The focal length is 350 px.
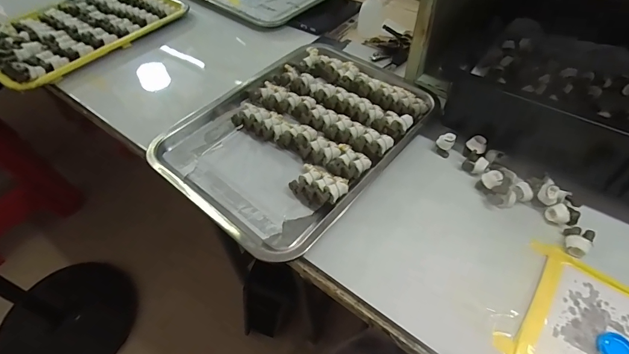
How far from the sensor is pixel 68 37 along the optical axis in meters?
0.657

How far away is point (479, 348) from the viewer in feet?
1.018

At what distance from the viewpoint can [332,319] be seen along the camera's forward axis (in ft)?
3.353

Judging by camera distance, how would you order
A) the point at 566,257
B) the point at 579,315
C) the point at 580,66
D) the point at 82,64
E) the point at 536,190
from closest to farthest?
the point at 579,315 < the point at 566,257 < the point at 536,190 < the point at 580,66 < the point at 82,64

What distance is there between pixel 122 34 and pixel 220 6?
0.201 meters

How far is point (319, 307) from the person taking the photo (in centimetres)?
103.7

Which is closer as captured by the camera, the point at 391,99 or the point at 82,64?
the point at 391,99

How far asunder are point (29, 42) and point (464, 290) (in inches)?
32.15

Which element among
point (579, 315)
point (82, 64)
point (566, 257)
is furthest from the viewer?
point (82, 64)

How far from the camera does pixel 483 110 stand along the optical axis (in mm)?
479

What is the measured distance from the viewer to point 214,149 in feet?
1.554

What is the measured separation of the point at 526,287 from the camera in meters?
0.342

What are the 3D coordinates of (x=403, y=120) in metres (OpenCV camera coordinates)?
(0.123, -0.077, 0.473)

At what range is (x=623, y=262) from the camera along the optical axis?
35.5 centimetres

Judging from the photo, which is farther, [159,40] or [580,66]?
[159,40]

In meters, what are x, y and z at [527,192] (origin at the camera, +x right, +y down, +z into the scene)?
(0.245, 0.018, 0.396)

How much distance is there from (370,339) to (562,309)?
25.7 centimetres

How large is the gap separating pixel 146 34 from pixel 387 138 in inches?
20.99

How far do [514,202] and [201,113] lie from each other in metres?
0.423

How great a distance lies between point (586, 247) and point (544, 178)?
92mm

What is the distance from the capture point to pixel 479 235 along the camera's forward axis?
0.385 meters

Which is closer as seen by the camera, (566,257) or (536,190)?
(566,257)

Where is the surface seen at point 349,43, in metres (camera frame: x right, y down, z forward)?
(0.067, -0.251, 0.652)
